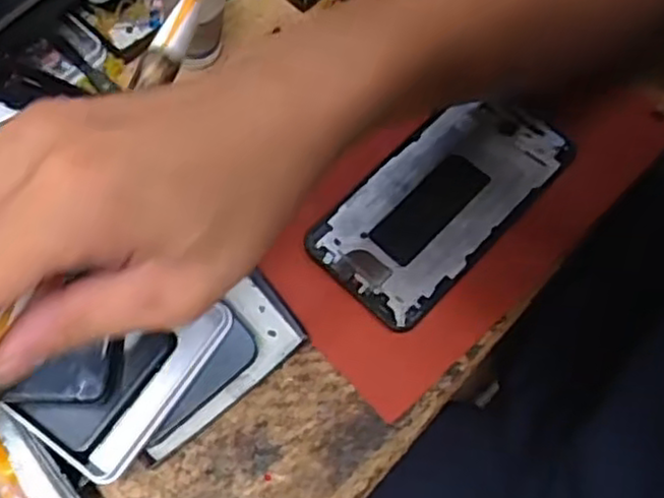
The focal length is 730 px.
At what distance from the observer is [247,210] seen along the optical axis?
0.228 meters

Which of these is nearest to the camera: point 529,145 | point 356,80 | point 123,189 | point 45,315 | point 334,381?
point 123,189

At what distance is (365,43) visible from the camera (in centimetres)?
25.6

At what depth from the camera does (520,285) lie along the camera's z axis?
1.333 ft

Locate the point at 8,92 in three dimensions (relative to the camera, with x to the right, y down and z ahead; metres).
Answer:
(-0.175, -0.084, 0.384)

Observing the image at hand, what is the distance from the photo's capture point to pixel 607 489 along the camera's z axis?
0.469 metres

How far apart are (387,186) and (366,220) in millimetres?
24

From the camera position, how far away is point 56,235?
7.69 inches

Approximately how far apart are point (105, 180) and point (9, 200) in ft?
0.086

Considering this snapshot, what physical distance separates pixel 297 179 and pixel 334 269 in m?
0.160

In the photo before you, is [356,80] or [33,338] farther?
[356,80]

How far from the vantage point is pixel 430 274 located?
1.291 ft

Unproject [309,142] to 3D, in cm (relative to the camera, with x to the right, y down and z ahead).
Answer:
(-0.7, -3.5, 23.9)

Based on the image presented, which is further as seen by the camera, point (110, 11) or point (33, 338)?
point (110, 11)

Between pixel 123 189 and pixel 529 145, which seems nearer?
pixel 123 189

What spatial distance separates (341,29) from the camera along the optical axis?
0.257m

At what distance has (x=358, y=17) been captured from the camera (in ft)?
0.862

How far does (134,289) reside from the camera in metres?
0.226

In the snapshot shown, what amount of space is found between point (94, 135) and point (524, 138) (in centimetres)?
28.6

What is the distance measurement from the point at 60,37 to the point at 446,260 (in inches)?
10.39

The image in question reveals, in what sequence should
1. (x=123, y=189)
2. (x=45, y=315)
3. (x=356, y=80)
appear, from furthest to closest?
1. (x=356, y=80)
2. (x=45, y=315)
3. (x=123, y=189)

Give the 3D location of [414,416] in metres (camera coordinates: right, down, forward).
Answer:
(0.043, 0.087, 0.379)
